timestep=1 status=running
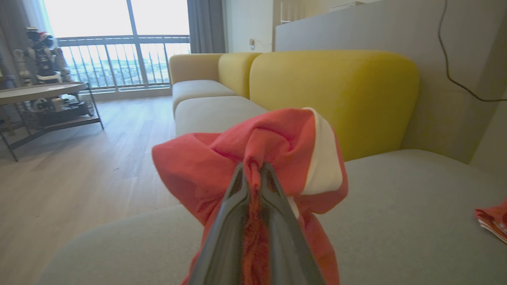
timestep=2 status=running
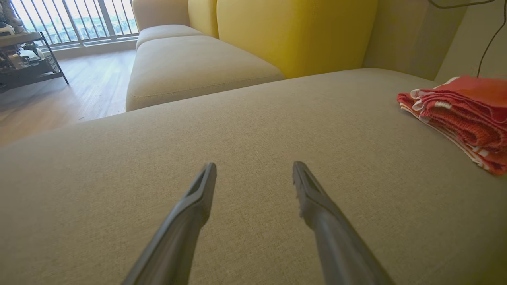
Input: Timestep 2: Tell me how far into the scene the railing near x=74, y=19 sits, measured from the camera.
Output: about 2.898 m
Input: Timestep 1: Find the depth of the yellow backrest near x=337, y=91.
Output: about 0.755 m
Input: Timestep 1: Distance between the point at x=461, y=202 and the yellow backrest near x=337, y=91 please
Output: about 0.505 m
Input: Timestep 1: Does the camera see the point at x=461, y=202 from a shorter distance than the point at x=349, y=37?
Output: yes
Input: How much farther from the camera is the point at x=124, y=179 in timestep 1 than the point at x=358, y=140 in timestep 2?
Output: 0.922 m
